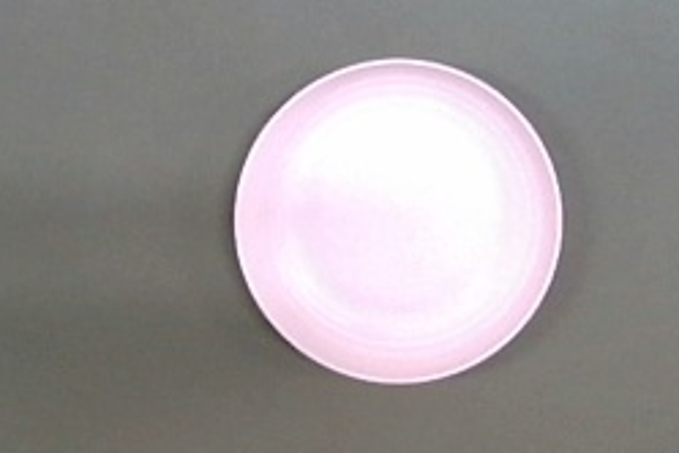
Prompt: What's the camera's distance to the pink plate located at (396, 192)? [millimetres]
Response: The distance from the camera to the pink plate located at (396, 192) is 651 millimetres.

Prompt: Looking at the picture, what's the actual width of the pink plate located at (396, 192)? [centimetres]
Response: To fit around the pink plate located at (396, 192), the fingers should spread 19.6 centimetres.

